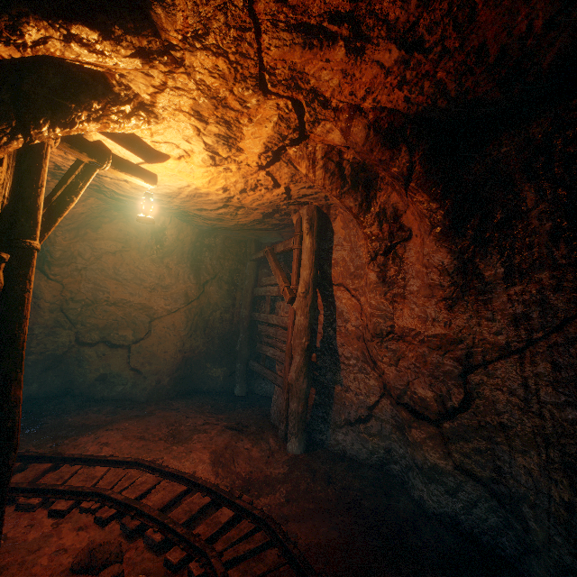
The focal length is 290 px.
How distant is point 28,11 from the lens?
1.66m

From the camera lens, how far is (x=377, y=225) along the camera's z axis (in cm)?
404

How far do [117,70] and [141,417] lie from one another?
577 centimetres

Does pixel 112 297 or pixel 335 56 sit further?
pixel 112 297

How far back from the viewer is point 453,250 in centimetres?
327

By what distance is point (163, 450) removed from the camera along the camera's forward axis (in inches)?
185

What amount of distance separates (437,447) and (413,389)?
74 centimetres

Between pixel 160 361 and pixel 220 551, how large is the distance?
208 inches

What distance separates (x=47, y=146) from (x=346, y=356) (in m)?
5.09

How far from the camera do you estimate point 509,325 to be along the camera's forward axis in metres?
3.00

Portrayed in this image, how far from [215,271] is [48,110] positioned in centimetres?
617

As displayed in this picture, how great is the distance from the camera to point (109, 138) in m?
3.65

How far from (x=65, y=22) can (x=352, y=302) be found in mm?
4586

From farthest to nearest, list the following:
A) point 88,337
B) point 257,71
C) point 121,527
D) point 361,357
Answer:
point 88,337
point 361,357
point 121,527
point 257,71

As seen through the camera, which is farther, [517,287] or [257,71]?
[517,287]

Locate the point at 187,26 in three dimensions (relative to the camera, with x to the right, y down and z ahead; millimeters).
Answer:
(-678, -1767, 1946)

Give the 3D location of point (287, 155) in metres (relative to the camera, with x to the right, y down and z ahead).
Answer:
(-0.02, -1.75, 3.79)

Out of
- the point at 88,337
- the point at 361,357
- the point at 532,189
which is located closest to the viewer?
the point at 532,189

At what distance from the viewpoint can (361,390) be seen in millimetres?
5113

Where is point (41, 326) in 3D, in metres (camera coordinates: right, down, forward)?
(-5.62, 0.87, 6.55)

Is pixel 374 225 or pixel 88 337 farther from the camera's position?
pixel 88 337

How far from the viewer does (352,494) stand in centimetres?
420

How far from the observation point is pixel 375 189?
12.8 feet
